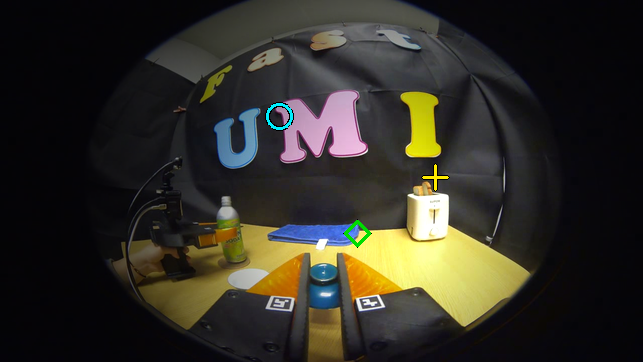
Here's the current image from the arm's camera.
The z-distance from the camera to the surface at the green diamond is 59 centimeters.
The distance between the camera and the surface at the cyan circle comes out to 69 centimeters.
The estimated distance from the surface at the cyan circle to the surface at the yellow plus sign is 74 centimeters.
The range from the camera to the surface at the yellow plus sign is 52 centimeters.
